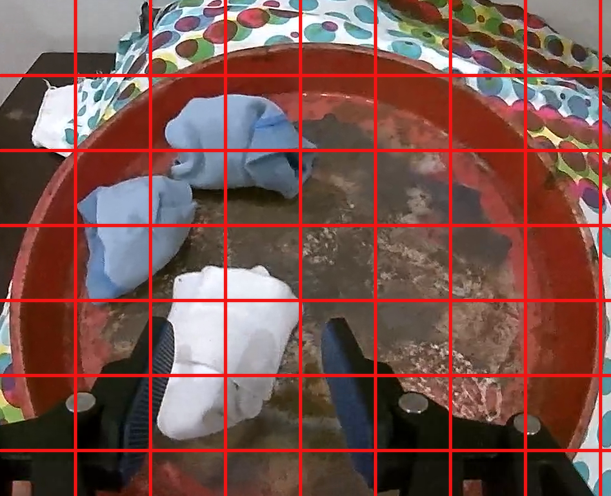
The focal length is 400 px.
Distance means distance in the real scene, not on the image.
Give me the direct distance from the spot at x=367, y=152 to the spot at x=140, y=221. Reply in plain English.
15.2cm
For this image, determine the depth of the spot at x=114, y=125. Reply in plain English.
The depth is 21.5cm.
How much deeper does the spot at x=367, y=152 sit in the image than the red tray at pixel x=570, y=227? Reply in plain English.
Around 5.3cm deeper.
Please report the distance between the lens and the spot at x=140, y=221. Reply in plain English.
It's 17.6cm away.
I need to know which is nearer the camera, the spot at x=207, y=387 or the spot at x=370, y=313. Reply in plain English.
The spot at x=207, y=387 is the nearer one.
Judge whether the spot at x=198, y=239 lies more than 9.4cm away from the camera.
yep
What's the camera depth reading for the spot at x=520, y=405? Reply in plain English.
19.2cm.
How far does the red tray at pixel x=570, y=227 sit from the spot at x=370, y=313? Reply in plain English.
roughly 13.5cm
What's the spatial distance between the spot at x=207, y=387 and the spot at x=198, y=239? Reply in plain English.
Around 10.3cm.
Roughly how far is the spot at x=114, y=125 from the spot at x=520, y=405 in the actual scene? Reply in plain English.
I get 29.7cm.
